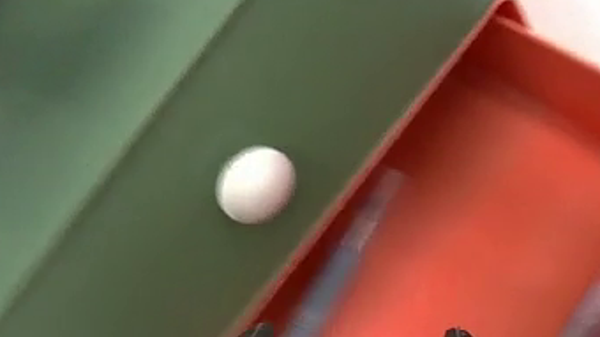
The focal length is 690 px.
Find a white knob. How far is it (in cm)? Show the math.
Position in the image: (255, 187)
Edges: (226, 213), (284, 155)
Apparent size = sqrt((284 - 226)^2 + (213 - 155)^2) = 82 px
Actual size ≈ 2.1 cm
Depth = focal length * actual size / apparent size = 690 * 2.1 / 82 = 17.7 cm
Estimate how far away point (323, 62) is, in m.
0.183
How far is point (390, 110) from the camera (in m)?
0.201
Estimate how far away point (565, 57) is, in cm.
21.9
